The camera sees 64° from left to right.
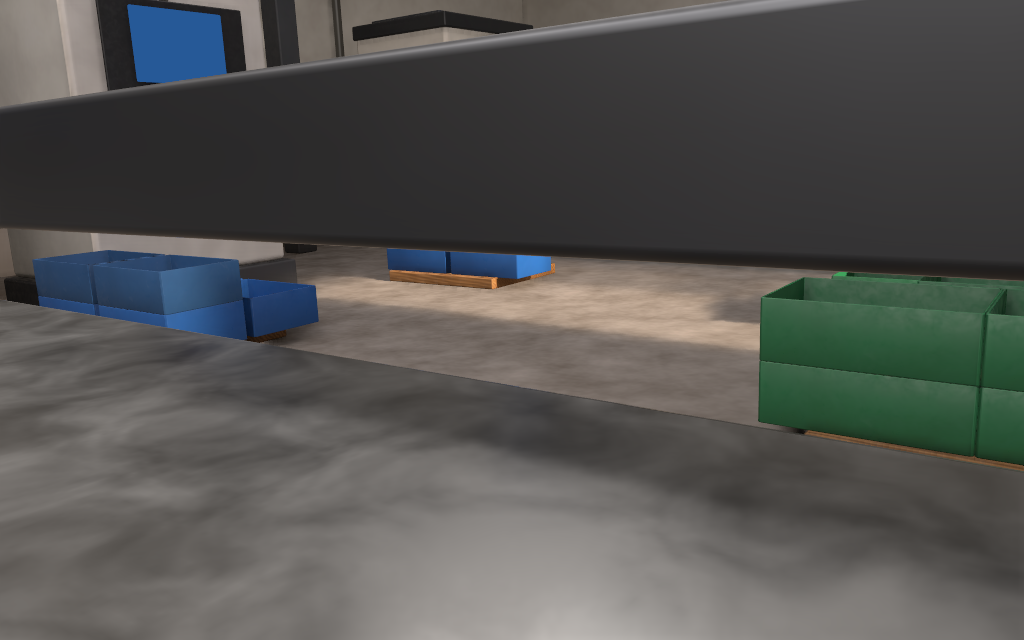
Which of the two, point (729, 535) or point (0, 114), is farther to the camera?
point (0, 114)

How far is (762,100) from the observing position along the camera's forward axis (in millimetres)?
387

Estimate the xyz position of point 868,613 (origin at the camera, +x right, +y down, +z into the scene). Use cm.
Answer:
(8.7, 7.1, 19.9)

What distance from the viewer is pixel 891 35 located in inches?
13.76

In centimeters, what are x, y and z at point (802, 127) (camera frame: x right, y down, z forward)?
(13.4, -8.9, 37.8)

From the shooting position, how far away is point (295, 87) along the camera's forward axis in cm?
57.6

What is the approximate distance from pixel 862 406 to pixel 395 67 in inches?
86.19

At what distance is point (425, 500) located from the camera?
27.4 centimetres

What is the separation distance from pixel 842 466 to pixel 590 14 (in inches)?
525.29

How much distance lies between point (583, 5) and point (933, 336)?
11.612 metres

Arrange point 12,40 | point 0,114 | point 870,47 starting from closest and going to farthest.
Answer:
point 870,47 < point 0,114 < point 12,40

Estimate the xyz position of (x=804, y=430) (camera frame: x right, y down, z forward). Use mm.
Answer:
(970, 366, 2712)

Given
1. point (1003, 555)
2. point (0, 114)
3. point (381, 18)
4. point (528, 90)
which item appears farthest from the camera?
point (381, 18)

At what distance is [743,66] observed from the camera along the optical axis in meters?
0.389

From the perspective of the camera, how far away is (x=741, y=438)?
31.8 cm

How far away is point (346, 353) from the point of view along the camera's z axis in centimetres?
403.5

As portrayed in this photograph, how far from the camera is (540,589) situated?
21.6 centimetres

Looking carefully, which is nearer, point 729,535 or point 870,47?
point 729,535

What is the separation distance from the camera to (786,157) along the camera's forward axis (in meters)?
0.385

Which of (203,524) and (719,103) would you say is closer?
(203,524)

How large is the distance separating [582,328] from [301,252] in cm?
472.3

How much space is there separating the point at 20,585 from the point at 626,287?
5411mm

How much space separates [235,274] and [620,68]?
382.5 centimetres
